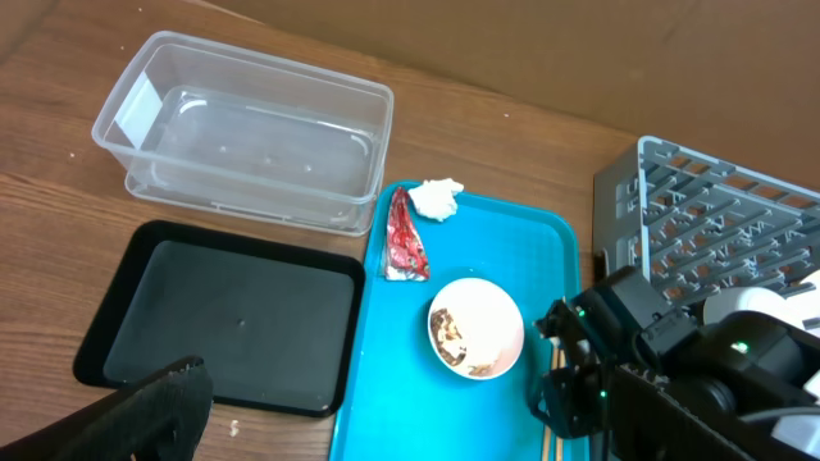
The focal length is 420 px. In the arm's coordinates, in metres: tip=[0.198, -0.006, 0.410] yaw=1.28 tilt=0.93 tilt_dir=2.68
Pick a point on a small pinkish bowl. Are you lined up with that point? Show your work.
Small pinkish bowl: pixel (474, 296)
Spot straight below the gripper: (323, 421)
Error right in the picture ≈ 0.173 m
Error up in the picture ≈ 0.148 m
Picture right, in the arm's axes = (cos(yaw), sin(yaw)) = (cos(1.28), sin(1.28)) = (0.287, 0.958)
Picture up, in the arm's axes = (-sin(yaw), cos(yaw)) = (-0.958, 0.287)
Move = error right × picture right + error up × picture up = 0.173 × (0.287, 0.958) + 0.148 × (-0.958, 0.287) = (-0.092, 0.208) m
Goal = tip + move = (0.198, -0.006) + (-0.092, 0.208) = (0.106, 0.202) m
Distance to move = √((-0.092)² + 0.208²) = 0.227 m
Lined up (within 0.02 m)? 0.227 ≥ 0.02, so no
